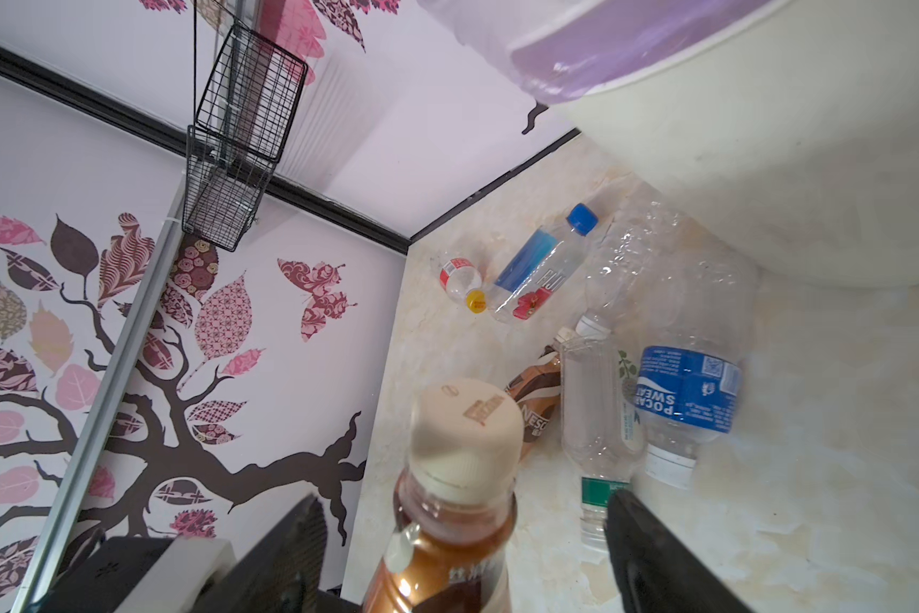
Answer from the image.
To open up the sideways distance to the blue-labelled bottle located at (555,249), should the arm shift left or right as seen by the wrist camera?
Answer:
left
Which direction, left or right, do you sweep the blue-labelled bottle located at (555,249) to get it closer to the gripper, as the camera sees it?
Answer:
left
